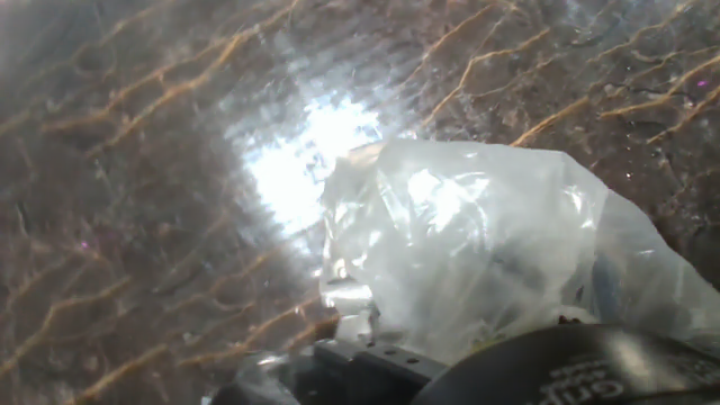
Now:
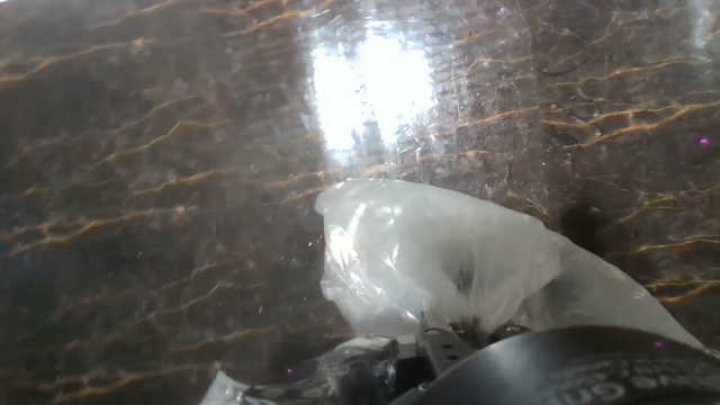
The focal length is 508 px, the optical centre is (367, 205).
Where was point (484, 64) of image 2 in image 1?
[484, 64]
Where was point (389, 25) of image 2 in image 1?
[324, 57]
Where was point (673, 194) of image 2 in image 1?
out of view
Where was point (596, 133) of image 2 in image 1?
[686, 104]
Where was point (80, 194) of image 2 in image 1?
out of view
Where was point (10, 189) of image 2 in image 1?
out of view
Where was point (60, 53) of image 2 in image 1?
out of view
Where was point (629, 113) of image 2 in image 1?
[719, 59]
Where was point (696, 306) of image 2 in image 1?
out of view
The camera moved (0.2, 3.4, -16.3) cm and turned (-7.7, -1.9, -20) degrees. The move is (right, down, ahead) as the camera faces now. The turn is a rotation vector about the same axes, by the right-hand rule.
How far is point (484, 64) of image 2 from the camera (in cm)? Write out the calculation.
In image 1: (484, 64)
Lens distortion: small
With the camera's turn undone = (484, 64) rotated by (7.7, 1.9, 20) degrees = (563, 42)
Disparity in x = 563 - 484 = 79 px
Pixels from centre = 563 - 367 = 196 px
Depth = (focal length · move right - pixels from centre · move ahead) / disparity = (508 · 0.2 - 196 · (-16.3)) / 79 = (101.6 - (-3194.8)) / 79 = 3296.4 / 79 = 41.7 cm
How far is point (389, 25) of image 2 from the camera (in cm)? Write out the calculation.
In image 1: (324, 57)
Lens distortion: small
With the camera's turn undone = (324, 57) rotated by (7.7, 1.9, 20) degrees = (407, -22)
Disparity in y = -22 - 25 = -47 px
Pixels from centre = -22 - 205 = -227 px
Depth = (focal length · move down - pixels from centre · move ahead) / disparity = (508 · 3.4 - (-227) · (-16.3)) / (-47) = (1727.2 - 3700.1) / (-47) = -1972.9 / (-47) = 42.0 cm
